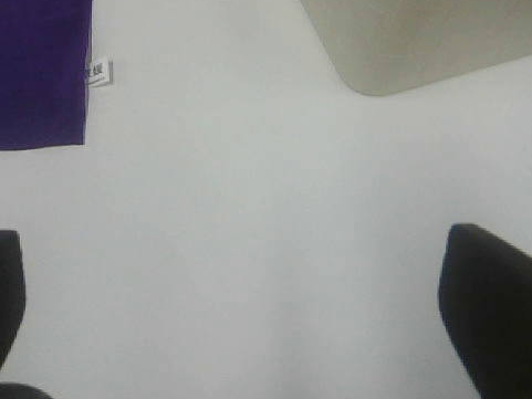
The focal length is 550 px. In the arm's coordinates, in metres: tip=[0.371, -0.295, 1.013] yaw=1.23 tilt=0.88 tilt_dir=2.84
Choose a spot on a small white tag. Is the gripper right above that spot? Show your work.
Small white tag: at (98, 73)
Going straight down, the gripper lands at: (236, 379)
Error right in the image ~ -0.111 m
Error up in the image ~ 0.229 m
Image right, in the arm's axes = (cos(yaw), sin(yaw)) = (cos(1.23), sin(1.23)) = (0.334, 0.942)
Image up, in the arm's axes = (-sin(yaw), cos(yaw)) = (-0.942, 0.334)
Move = error right * image right + error up * image up = -0.111 * (0.334, 0.942) + 0.229 * (-0.942, 0.334) = (-0.253, -0.028) m
New position = tip + move = (0.371, -0.295) + (-0.253, -0.028) = (0.118, -0.323) m
Length of the move = sqrt((-0.253)**2 + (-0.028)**2) = 0.255 m
Lined up (within 0.02 m)? 0.255 >= 0.02, so no
